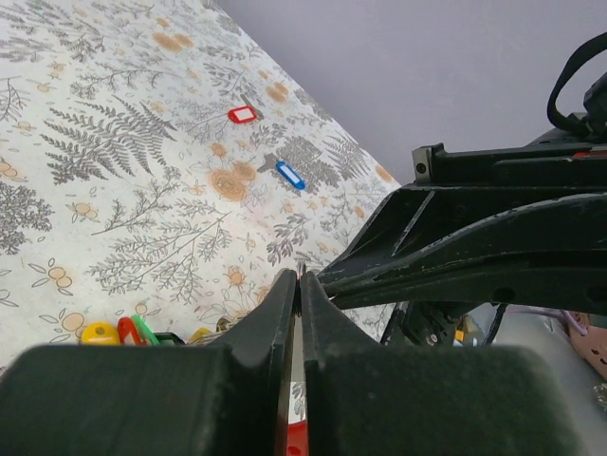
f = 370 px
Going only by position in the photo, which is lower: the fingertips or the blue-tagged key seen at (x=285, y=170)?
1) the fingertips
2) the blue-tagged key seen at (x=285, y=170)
1
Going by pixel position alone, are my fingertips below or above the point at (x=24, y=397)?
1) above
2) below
1
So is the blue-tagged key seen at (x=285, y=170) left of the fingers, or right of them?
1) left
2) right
1
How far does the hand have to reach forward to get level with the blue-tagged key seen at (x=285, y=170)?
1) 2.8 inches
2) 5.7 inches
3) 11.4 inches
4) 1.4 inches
3
